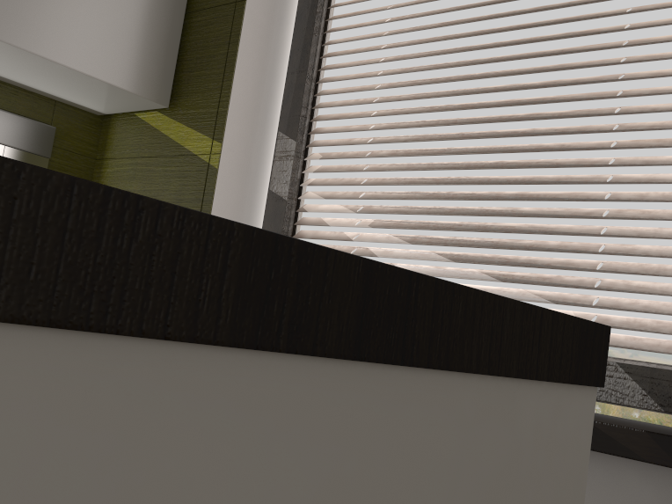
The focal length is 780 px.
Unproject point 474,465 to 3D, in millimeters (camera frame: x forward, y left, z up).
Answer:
(513, -91, -140)

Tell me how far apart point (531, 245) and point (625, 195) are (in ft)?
0.69

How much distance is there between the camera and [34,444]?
27 cm

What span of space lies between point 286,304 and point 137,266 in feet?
0.28

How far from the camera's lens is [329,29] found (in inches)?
83.7

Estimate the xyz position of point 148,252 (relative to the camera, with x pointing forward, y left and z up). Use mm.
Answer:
(297, 72, 0)

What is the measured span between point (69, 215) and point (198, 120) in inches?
73.0

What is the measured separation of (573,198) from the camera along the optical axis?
5.18 ft

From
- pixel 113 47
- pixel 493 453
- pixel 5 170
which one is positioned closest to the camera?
pixel 5 170

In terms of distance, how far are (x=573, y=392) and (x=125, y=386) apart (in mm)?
439

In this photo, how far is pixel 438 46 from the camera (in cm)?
1100

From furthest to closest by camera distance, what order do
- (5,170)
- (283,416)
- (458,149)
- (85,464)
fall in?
(458,149), (283,416), (85,464), (5,170)

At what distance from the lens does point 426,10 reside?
433 inches

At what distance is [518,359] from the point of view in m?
0.54

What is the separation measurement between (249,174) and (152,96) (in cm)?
34

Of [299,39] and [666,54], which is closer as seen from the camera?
[666,54]

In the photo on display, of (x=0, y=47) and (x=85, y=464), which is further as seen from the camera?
(x=0, y=47)

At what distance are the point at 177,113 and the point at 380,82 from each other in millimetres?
8934

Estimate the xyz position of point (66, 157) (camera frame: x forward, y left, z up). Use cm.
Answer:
(227, 79, 28)

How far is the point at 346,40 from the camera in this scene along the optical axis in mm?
2047

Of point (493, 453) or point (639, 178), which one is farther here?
point (639, 178)

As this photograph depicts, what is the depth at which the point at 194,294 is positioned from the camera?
32cm

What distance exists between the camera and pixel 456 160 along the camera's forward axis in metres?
10.9
